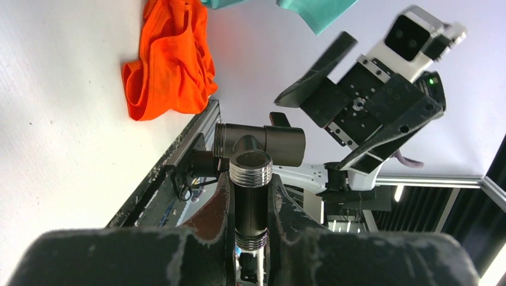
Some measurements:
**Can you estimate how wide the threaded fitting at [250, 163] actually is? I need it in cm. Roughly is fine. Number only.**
2

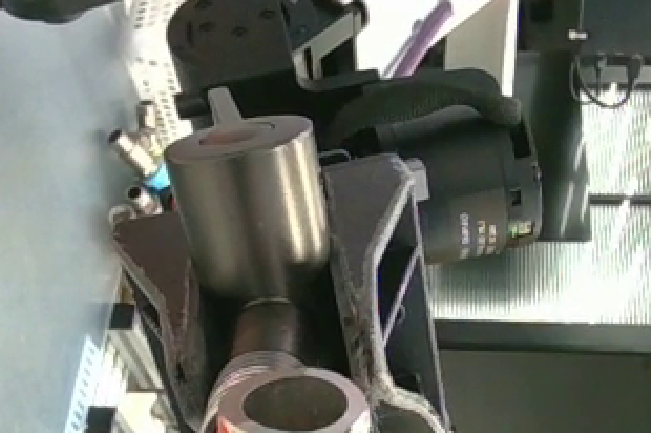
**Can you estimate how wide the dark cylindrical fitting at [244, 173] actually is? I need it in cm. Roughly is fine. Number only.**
3

